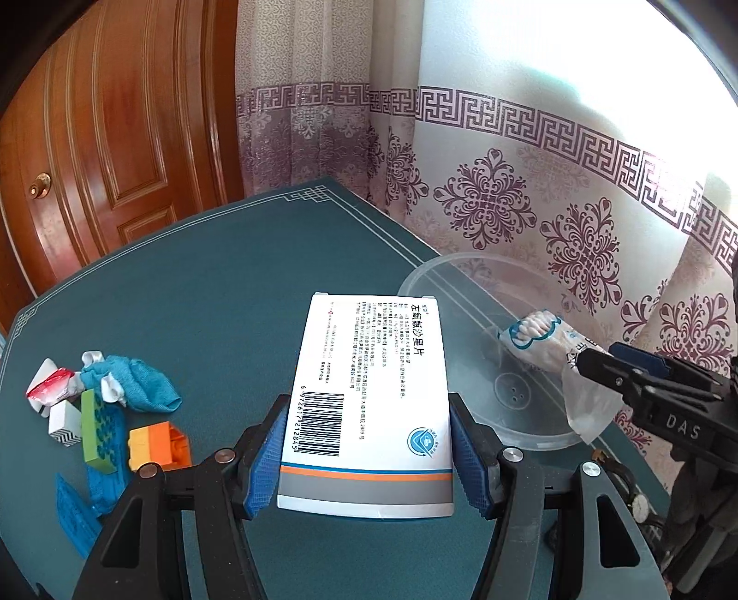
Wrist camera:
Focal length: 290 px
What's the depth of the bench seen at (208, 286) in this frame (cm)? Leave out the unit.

29.2

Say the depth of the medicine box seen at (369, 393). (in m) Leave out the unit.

0.107

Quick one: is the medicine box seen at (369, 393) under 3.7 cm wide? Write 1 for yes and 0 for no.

0

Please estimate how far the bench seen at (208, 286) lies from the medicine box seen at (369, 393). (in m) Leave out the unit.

0.274

